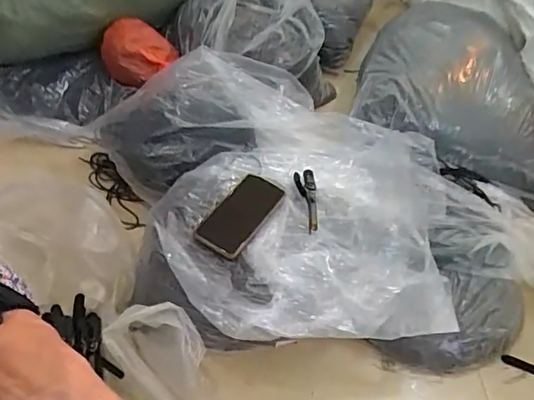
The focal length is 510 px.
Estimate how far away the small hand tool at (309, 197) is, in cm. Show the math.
Edge pixels: (297, 172), (315, 232)
Actual span parallel to the image plane ≈ 10.4 cm
Apparent span = sqrt((315 - 297)^2 + (232 - 172)^2) = 63 px
Distance from the camera = focal length * actual span / apparent span = 510 * 10.4 / 63 = 84.2 cm
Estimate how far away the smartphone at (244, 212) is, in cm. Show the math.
Edge pixels: (266, 179), (210, 250)
Actual span parallel to the image plane ≈ 14.2 cm
Apparent span = sqrt((266 - 210)^2 + (250 - 179)^2) = 90 px
Distance from the camera = focal length * actual span / apparent span = 510 * 14.2 / 90 = 80.5 cm
